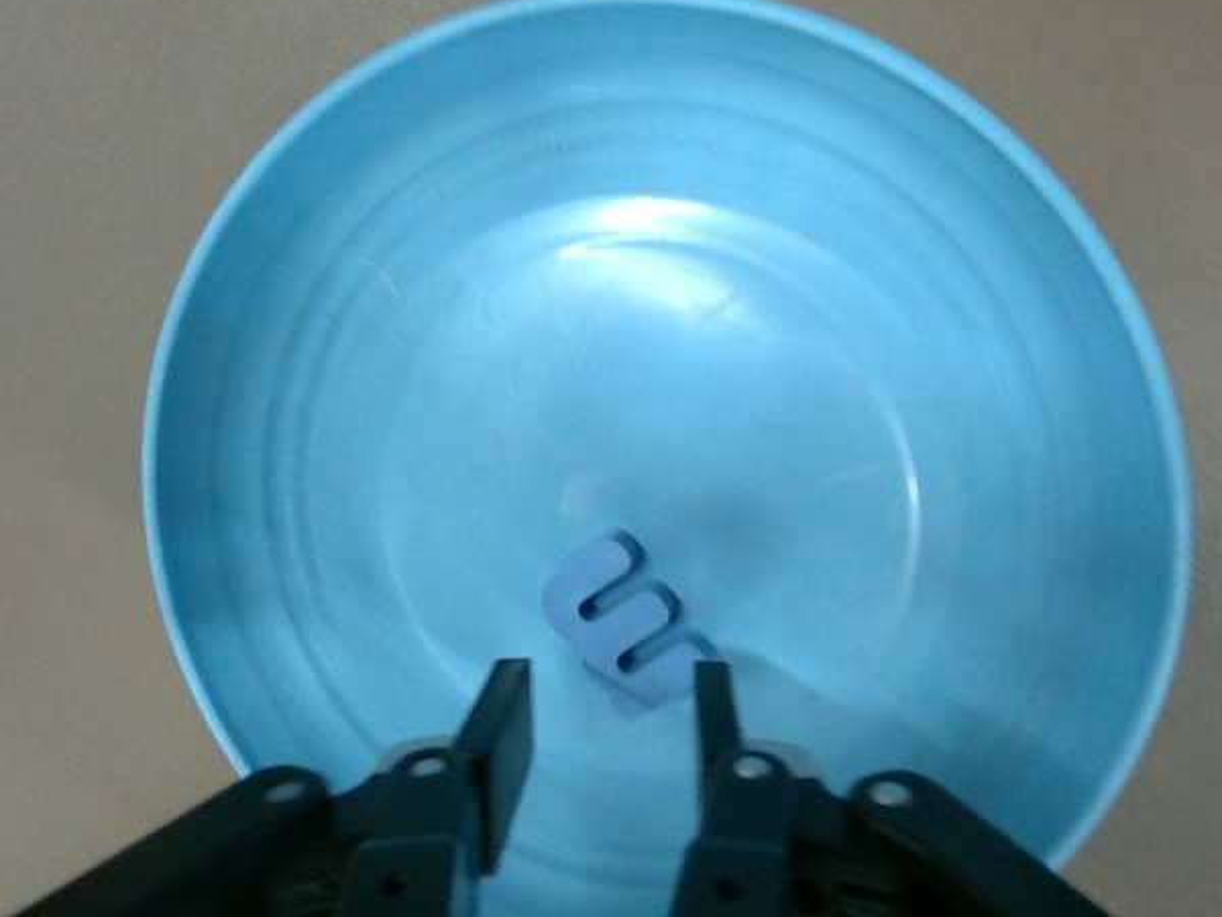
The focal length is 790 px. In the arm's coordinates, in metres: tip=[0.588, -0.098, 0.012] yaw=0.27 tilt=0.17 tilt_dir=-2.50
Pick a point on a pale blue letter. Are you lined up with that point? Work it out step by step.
Pale blue letter: pixel (630, 622)
Where the gripper would land: (618, 712)
Error right in the image ≈ 0.004 m
Error up in the image ≈ 0.021 m
Image right, in the arm's axes = (cos(yaw), sin(yaw)) = (cos(0.27), sin(0.27)) = (0.964, 0.267)
Image up, in the arm's axes = (-sin(yaw), cos(yaw)) = (-0.267, 0.964)
Move = error right × image right + error up × image up = 0.004 × (0.964, 0.267) + 0.021 × (-0.267, 0.964) = (-0.002, 0.021) m
Target = tip + move = (0.588, -0.098) + (-0.002, 0.021) = (0.586, -0.077) m
Length of the move = √((-0.002)² + 0.021²) = 0.021 m
Lined up (within 0.02 m)? 0.021 ≥ 0.02, so no
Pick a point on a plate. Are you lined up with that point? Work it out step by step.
Plate: pixel (978, 308)
Where the gripper would land: (618, 712)
Error right in the image ≈ 0.071 m
Error up in the image ≈ 0.086 m
Image right, in the arm's axes = (cos(yaw), sin(yaw)) = (cos(0.27), sin(0.27)) = (0.964, 0.267)
Image up, in the arm's axes = (-sin(yaw), cos(yaw)) = (-0.267, 0.964)
Move = error right × image right + error up × image up = 0.071 × (0.964, 0.267) + 0.086 × (-0.267, 0.964) = (0.045, 0.102) m
Target = tip + move = (0.588, -0.098) + (0.045, 0.102) = (0.633, 0.004) m
Length of the move = √(0.045² + 0.102²) = 0.111 m
Lined up (within 0.02 m)? 0.111 ≥ 0.02, so no
